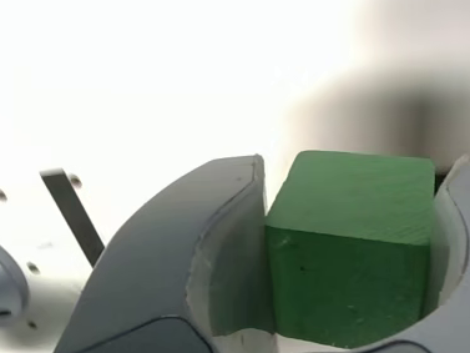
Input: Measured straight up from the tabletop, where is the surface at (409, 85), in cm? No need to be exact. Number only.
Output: 0
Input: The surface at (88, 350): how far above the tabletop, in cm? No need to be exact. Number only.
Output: 22
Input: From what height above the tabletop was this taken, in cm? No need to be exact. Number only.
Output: 26
